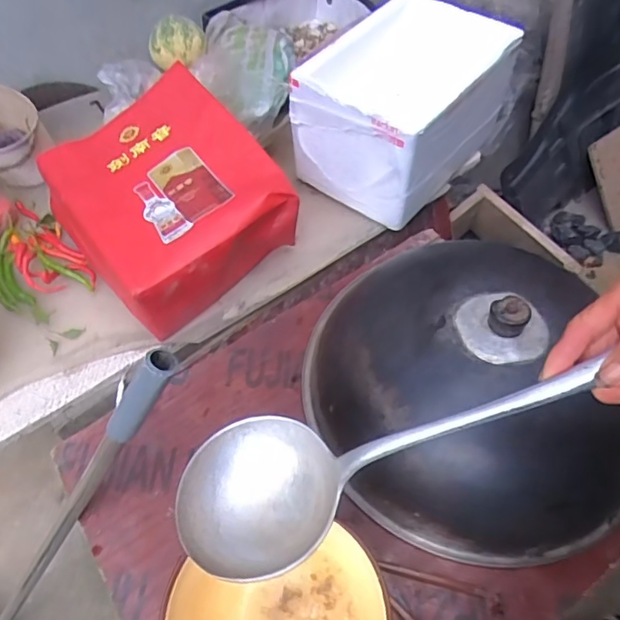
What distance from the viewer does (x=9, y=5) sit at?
103.8cm

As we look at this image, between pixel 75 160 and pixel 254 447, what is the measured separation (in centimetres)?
64.0

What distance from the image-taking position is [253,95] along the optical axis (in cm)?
93.9

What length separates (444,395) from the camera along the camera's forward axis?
0.49 meters

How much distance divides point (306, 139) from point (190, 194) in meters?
0.24

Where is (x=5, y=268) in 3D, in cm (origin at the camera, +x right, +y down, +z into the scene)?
(-51.2, -6.9, 88.8)

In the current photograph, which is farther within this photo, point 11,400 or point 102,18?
point 102,18

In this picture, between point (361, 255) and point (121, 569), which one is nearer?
point (121, 569)

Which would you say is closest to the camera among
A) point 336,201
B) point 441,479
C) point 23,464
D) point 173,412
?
point 441,479

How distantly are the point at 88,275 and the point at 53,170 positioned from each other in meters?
0.18

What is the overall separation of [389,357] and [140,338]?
18.69 inches

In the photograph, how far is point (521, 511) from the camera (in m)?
0.47

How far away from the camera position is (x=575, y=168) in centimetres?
132.1

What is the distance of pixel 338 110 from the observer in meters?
0.83

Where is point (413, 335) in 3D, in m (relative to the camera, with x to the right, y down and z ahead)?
(0.101, 0.024, 0.516)

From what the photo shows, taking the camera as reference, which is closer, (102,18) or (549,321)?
(549,321)

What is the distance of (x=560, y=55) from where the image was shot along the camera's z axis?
1124mm

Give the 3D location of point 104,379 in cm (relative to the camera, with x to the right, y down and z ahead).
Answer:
(-31.6, 10.7, 81.1)

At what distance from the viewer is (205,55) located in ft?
3.81

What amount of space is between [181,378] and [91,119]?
75.9 cm

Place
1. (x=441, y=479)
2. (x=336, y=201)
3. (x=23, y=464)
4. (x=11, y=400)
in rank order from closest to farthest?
(x=441, y=479) → (x=11, y=400) → (x=336, y=201) → (x=23, y=464)

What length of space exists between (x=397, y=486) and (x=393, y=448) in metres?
0.15

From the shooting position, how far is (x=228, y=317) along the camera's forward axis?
854 millimetres
